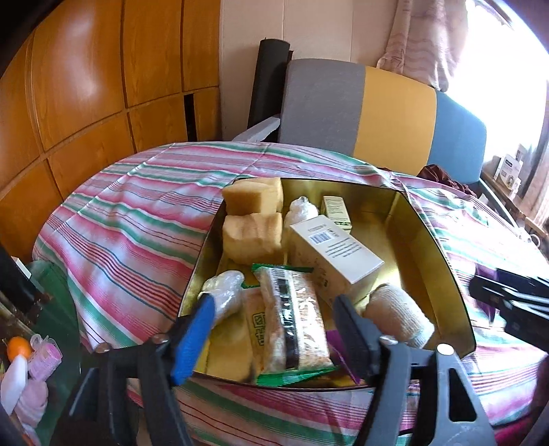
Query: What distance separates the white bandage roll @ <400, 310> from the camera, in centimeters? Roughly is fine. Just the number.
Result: 15
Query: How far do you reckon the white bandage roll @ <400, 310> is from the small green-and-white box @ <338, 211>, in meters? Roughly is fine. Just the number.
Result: 0.17
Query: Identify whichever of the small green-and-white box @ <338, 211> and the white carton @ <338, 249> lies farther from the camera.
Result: small green-and-white box
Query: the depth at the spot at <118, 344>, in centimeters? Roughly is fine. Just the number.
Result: 16
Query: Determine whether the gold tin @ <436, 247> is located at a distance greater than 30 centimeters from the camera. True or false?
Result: False.
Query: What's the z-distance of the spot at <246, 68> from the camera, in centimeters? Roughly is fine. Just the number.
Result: 99
